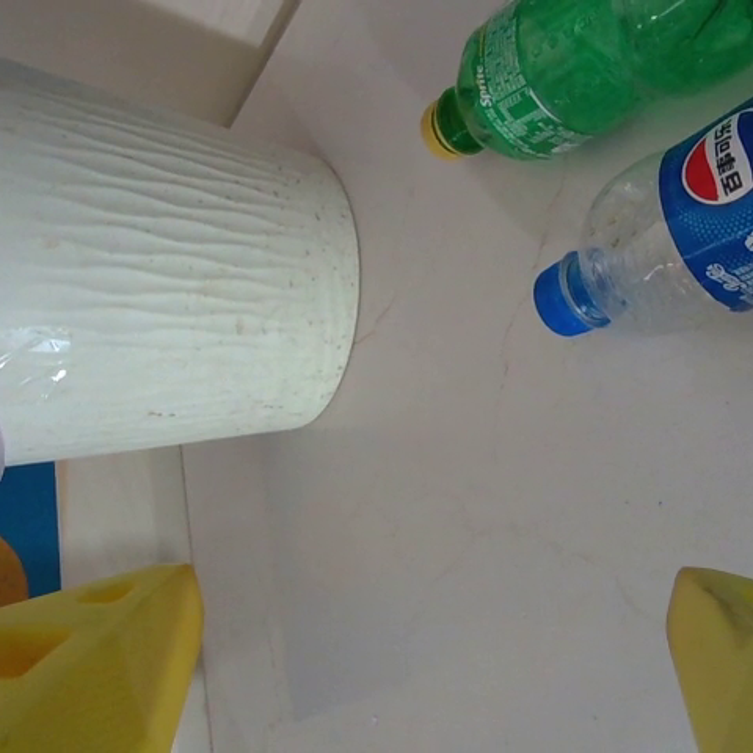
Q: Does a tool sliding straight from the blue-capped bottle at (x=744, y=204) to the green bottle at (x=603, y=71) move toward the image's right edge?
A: no
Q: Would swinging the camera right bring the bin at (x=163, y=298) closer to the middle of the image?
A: no
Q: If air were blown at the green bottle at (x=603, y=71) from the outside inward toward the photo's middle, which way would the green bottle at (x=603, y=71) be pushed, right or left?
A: left
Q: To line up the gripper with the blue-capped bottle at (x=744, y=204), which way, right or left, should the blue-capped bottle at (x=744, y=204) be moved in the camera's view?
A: left
